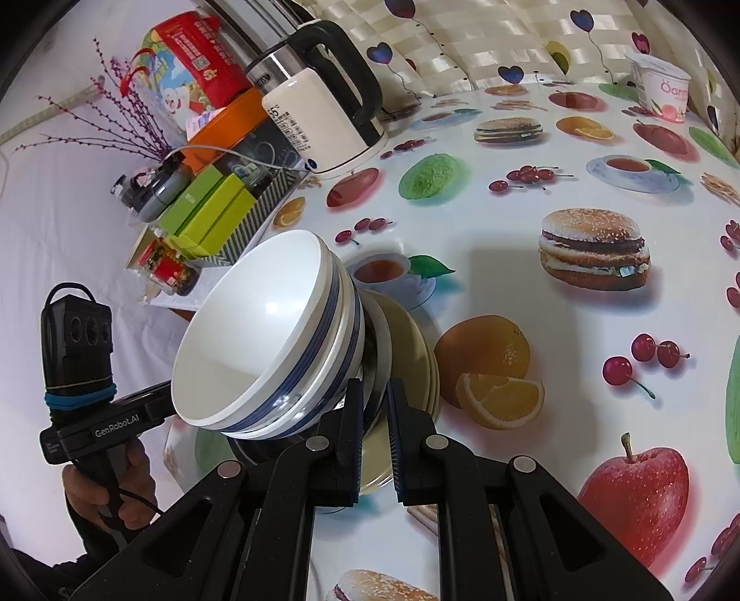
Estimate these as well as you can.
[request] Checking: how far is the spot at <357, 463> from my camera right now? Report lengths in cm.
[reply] Around 7.4 cm
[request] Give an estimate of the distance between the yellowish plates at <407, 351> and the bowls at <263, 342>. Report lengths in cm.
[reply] Around 8.9 cm
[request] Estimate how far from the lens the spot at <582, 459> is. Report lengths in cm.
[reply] Around 10.6 cm
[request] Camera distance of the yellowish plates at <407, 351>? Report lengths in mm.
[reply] Around 163 mm
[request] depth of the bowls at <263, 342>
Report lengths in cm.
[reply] Around 17.1 cm
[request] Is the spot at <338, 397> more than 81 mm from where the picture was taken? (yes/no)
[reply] Yes
